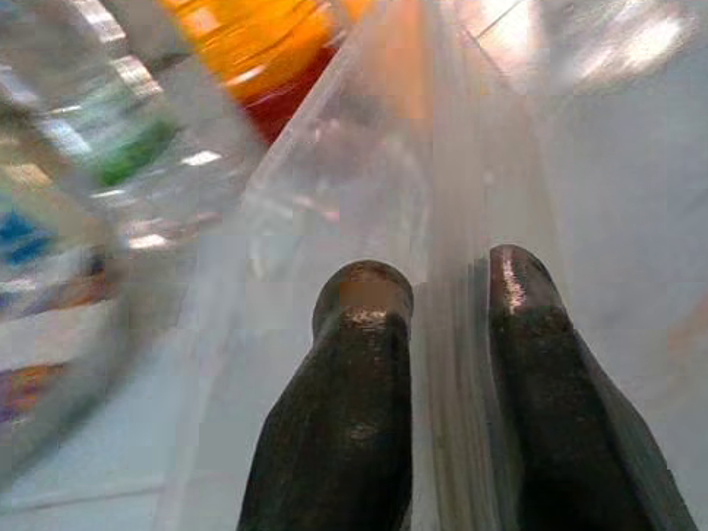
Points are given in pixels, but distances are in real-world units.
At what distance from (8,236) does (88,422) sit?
17.4 centimetres

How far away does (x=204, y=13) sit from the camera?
0.837ft

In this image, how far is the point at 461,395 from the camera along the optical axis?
85 millimetres

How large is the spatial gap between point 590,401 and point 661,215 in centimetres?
11.8

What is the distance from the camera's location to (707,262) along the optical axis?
0.14 metres

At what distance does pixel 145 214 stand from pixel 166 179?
0.073 feet

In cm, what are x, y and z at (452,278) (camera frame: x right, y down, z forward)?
(1.6, 0.2, 9.8)

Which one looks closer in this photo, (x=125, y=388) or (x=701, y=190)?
(x=701, y=190)

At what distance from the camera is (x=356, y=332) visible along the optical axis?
7.1 cm

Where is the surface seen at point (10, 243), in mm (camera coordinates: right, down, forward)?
(-202, -13, 360)

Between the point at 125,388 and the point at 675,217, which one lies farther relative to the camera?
the point at 125,388

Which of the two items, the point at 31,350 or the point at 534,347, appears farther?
the point at 31,350

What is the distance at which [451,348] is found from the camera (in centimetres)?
8.9

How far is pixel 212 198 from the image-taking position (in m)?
0.33

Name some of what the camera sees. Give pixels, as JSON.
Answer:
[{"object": "clear plastic container", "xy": [359, 201]}]

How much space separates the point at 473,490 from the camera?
78 mm

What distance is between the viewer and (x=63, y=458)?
23.0 centimetres

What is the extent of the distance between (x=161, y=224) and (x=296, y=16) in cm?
13.7
